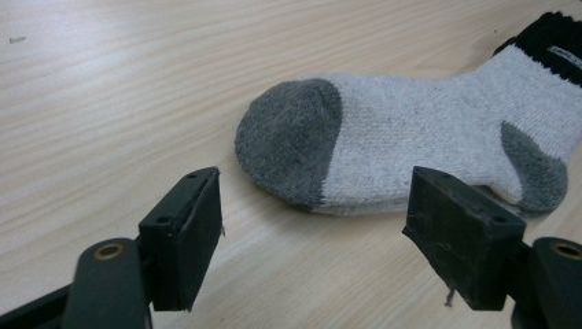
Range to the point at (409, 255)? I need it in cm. 16.4 centimetres
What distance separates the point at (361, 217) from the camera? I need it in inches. 6.7 inches
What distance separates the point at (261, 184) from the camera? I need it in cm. 15.6 centimetres
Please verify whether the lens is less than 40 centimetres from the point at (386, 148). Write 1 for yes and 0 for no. 1
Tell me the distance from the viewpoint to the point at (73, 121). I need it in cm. 16.5 centimetres
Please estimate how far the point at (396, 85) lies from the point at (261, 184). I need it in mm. 109 millimetres
